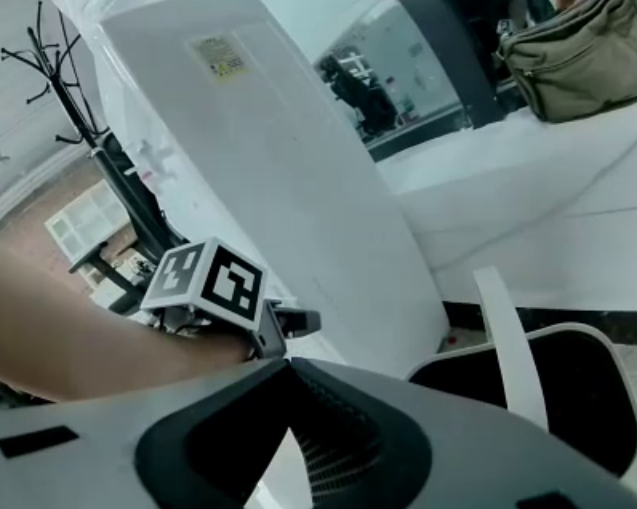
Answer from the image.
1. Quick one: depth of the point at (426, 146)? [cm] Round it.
It's 58cm away.
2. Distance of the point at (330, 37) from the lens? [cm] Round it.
Roughly 58cm from the viewpoint.
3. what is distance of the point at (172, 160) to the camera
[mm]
Depth: 294mm.
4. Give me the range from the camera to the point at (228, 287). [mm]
Estimated at 182mm.
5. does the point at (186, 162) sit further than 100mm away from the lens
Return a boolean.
true
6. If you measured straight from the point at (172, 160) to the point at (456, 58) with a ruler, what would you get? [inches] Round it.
Approximately 23in.
